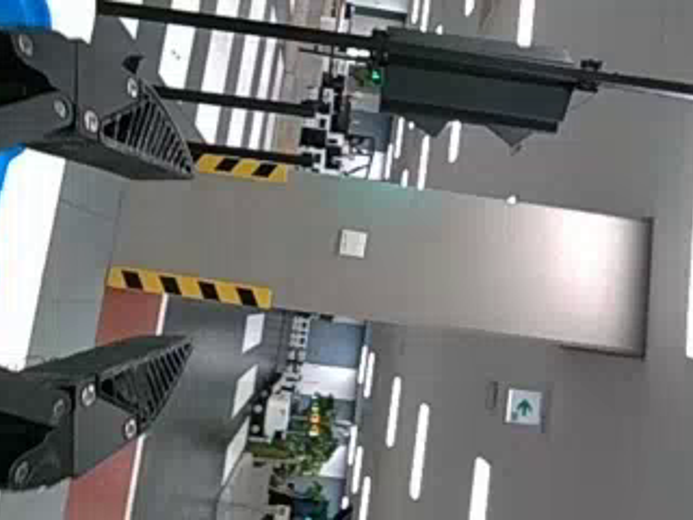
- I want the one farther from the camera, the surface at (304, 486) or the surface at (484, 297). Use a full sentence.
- Given the surface at (304, 486) and the surface at (484, 297), the farther one from the lens is the surface at (304, 486).
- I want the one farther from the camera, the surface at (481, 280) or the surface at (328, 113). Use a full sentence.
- Given the surface at (481, 280) and the surface at (328, 113), the farther one from the lens is the surface at (328, 113).
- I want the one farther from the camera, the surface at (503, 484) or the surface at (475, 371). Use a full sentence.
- Given the surface at (503, 484) and the surface at (475, 371), the farther one from the lens is the surface at (475, 371).
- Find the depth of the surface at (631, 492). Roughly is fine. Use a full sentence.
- The camera is separated from the surface at (631, 492) by 2.3m.
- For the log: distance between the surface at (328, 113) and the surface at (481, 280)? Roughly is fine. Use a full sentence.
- Measured point to point, the surface at (328, 113) and the surface at (481, 280) are 6.0m apart.
